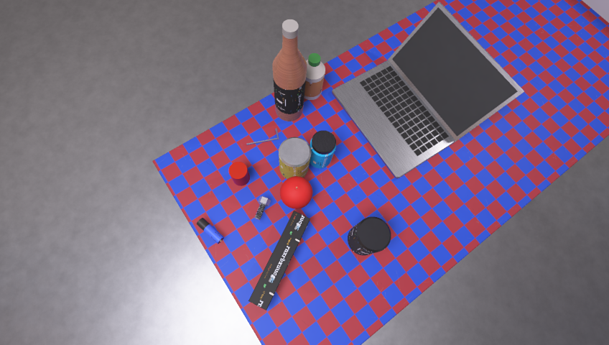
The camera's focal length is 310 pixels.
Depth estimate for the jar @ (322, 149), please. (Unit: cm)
Around 71cm.
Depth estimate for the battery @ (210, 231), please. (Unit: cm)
Around 72cm.
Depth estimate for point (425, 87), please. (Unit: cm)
Around 86cm.
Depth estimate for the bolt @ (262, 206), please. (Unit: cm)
Around 75cm.
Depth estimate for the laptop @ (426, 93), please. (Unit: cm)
Around 87cm.
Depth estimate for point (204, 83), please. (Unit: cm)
Around 178cm.
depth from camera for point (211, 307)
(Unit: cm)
Somewhere near 141cm.
